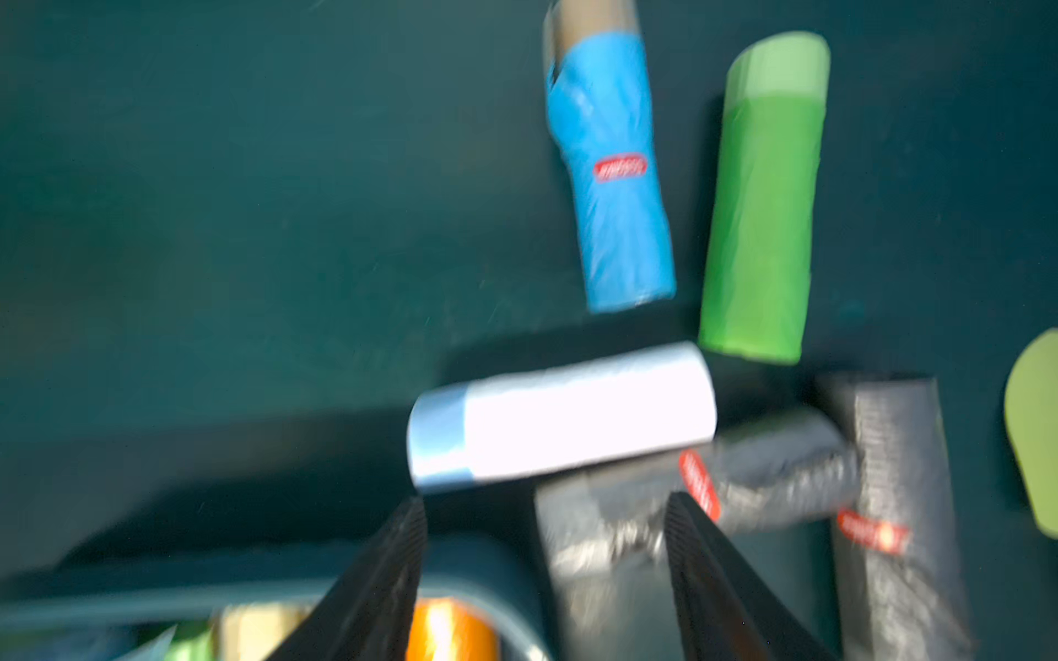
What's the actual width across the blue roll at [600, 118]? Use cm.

Approximately 4.2 cm

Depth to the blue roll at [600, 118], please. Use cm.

Approximately 18.0 cm

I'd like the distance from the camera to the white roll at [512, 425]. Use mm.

Approximately 180 mm

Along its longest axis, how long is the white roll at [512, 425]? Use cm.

Approximately 15.2 cm

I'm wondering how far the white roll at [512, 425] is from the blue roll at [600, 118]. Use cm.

Approximately 14.5 cm

